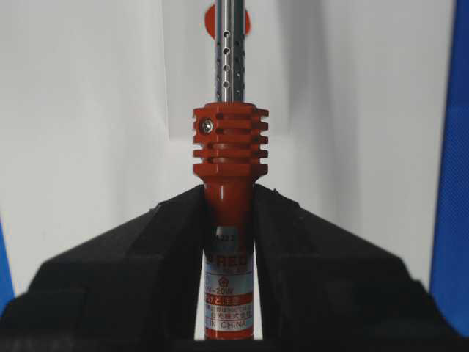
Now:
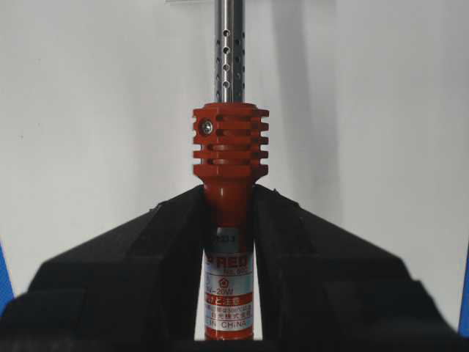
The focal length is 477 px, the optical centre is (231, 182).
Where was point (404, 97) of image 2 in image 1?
[376, 205]
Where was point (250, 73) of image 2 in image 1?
hidden
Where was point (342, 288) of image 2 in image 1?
on the gripper
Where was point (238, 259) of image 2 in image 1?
moved
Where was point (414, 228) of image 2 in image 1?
hidden
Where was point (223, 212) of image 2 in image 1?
moved
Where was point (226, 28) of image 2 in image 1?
moved
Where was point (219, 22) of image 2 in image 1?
moved
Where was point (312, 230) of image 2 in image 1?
on the gripper
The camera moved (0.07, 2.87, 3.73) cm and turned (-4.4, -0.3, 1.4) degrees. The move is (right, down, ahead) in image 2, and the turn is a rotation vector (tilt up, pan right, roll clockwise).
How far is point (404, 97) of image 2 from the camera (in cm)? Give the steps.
In image 1: (376, 205)
Lens distortion: small
Without the rotation = (376, 205) rotated by (4.4, 0.3, -1.4) degrees = (379, 165)
Disparity in y = 165 − 97 = 68 px
Pixels from centre = 165 − 182 = -17 px
Depth = (focal length × move down − pixels from centre × move ahead) ÷ disparity = (477 × 2.87 − (-17) × 3.73) ÷ 68 = (1368.99 − (-63.41)) ÷ 68 = 1432.4 ÷ 68 = 21.1 cm
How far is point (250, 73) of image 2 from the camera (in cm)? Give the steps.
In image 1: hidden, so can't triangulate
Estimated depth ≈ 20.2 cm
